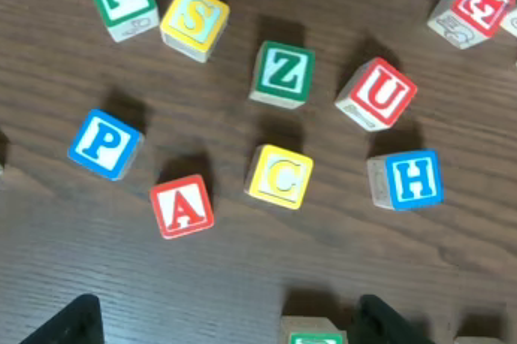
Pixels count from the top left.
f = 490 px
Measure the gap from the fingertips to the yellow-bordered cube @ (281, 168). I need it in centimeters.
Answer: Roughly 17.9 cm
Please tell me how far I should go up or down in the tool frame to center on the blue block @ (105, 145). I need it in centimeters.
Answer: Down: 4.1 cm
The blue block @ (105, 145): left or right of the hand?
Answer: Left
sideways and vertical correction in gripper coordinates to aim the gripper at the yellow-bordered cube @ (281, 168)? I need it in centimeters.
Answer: Right: 3.3 cm, then down: 5.5 cm
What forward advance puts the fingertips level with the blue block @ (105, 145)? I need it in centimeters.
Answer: Roughly 16.7 cm
